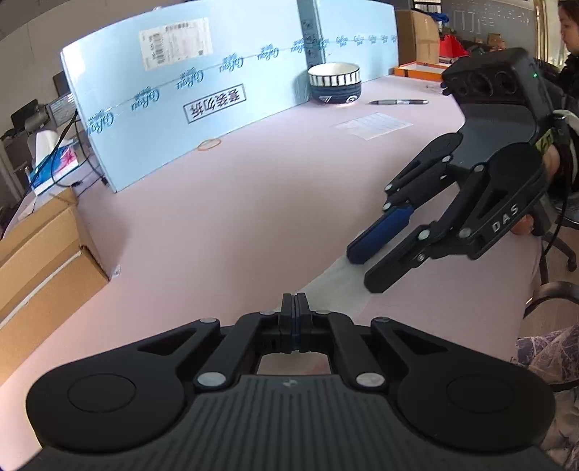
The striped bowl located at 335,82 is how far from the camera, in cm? Roughly 47.8cm.
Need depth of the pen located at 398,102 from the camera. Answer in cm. 50.5cm, roughly.
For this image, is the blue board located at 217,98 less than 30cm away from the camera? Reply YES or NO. NO
